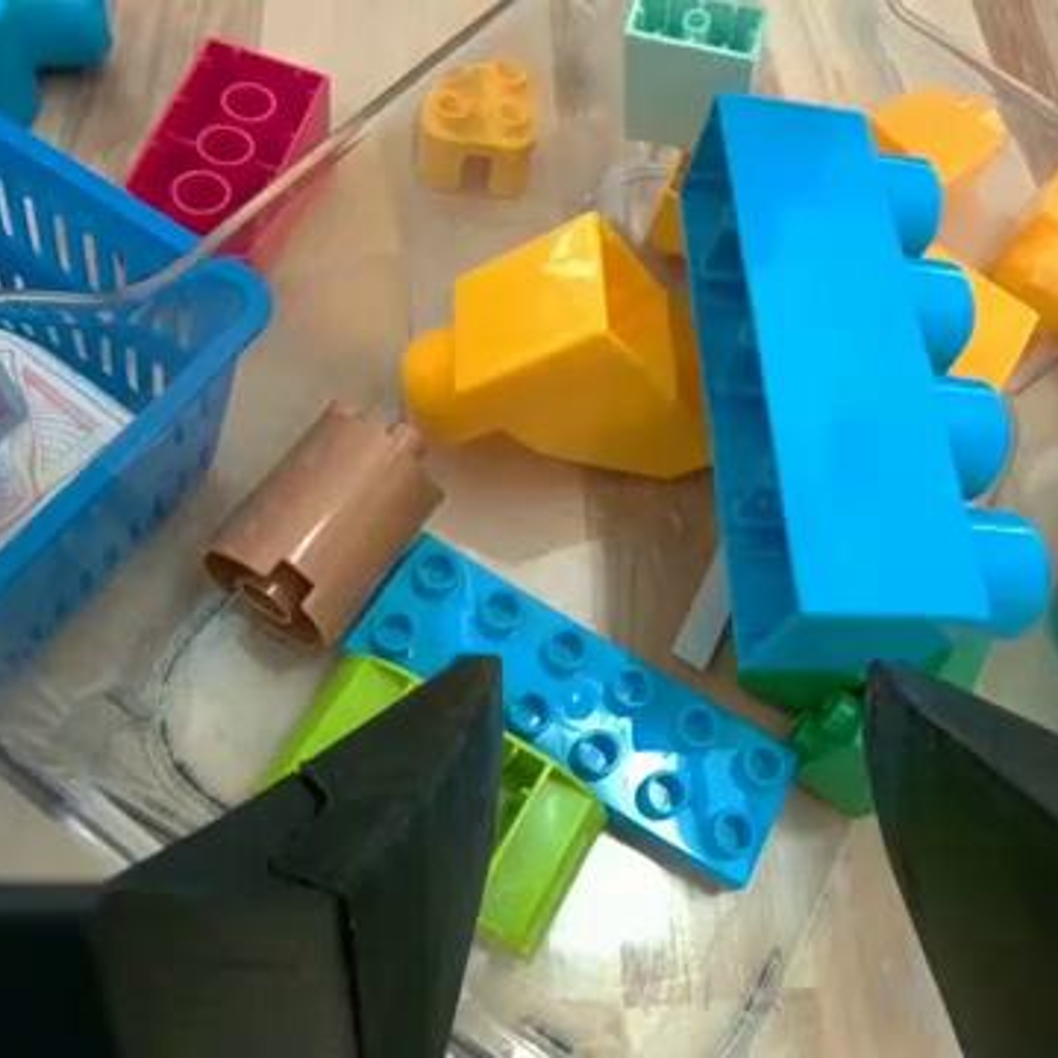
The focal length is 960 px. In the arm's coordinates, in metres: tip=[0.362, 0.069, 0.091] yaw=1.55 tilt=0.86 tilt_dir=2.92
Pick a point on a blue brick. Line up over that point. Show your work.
Blue brick: at (686, 774)
Where the gripper would land: (554, 828)
Gap right in the image: about 0.031 m
Gap up in the image: about 0.015 m
Image right, in the arm's axes = (cos(yaw), sin(yaw)) = (cos(1.55), sin(1.55)) = (0.021, 1.000)
Image up, in the arm's axes = (-sin(yaw), cos(yaw)) = (-1.000, 0.021)
Move = gap right * image right + gap up * image up = 0.031 * (0.021, 1.000) + 0.015 * (-1.000, 0.021) = (-0.014, 0.031) m
New position = tip + move = (0.362, 0.069) + (-0.014, 0.031) = (0.348, 0.100) m
Length of the move = sqrt((-0.014)^2 + 0.031^2) = 0.034 m
Already lined up (within 0.02 m)? 0.034 >= 0.02, so no
